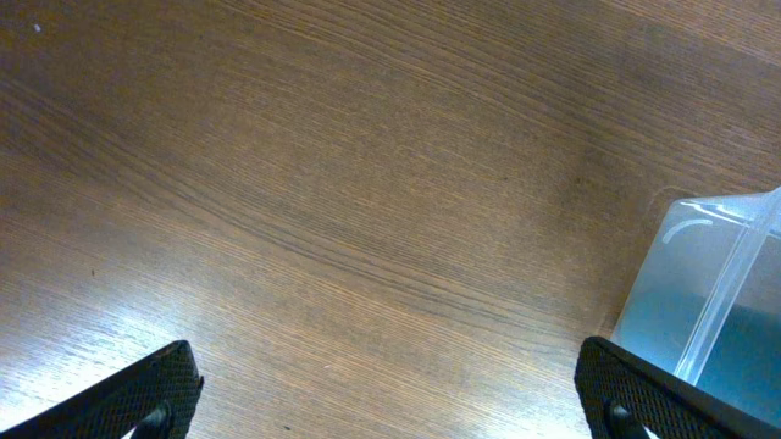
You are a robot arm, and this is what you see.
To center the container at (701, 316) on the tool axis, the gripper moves 7 inches right and 3 inches down.
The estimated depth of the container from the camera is 8 inches.
